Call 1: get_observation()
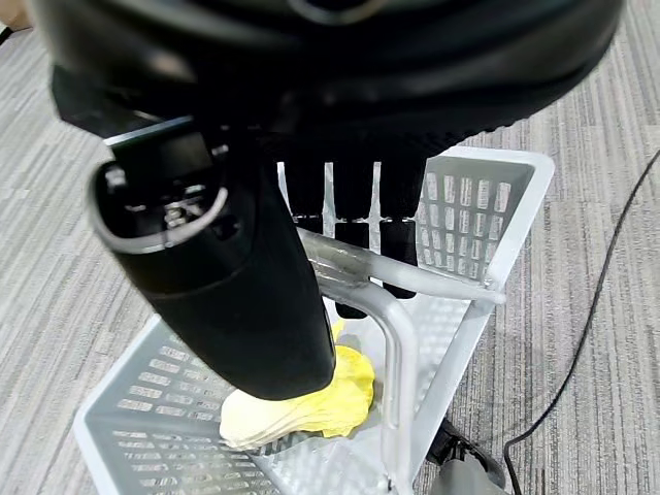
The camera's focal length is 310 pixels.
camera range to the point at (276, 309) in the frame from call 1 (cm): 7
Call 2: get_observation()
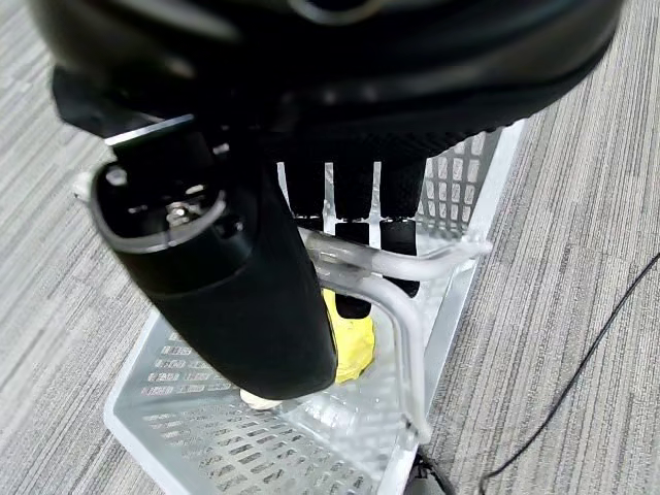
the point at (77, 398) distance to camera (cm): 70
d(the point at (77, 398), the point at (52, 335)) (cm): 19
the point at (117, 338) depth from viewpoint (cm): 74
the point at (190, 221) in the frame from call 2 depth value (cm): 6
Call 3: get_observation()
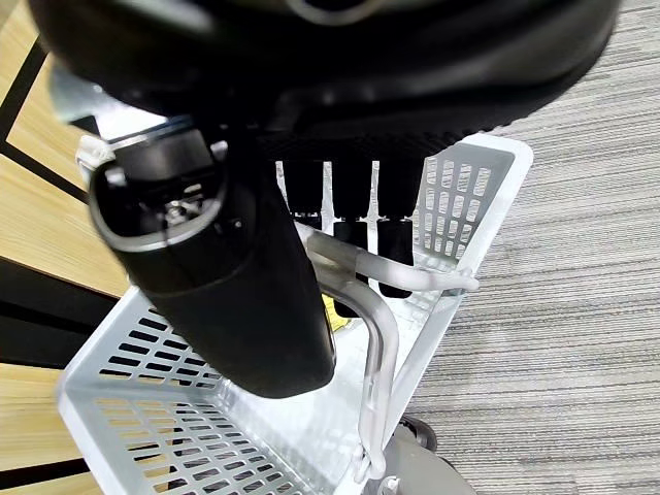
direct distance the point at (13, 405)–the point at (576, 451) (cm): 74
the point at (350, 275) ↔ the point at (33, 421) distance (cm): 43
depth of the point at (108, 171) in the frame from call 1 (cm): 6
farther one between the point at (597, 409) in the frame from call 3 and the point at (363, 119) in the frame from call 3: point at (597, 409) in the frame from call 3
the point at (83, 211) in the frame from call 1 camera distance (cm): 120
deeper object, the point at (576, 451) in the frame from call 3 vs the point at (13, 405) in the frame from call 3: point at (576, 451) in the frame from call 3
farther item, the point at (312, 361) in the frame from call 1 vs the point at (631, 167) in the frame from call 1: point at (631, 167) in the frame from call 1
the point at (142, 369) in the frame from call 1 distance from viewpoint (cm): 31
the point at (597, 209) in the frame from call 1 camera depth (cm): 63
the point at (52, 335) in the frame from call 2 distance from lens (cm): 78
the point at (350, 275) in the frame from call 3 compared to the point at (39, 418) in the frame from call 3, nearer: point at (350, 275) in the frame from call 3
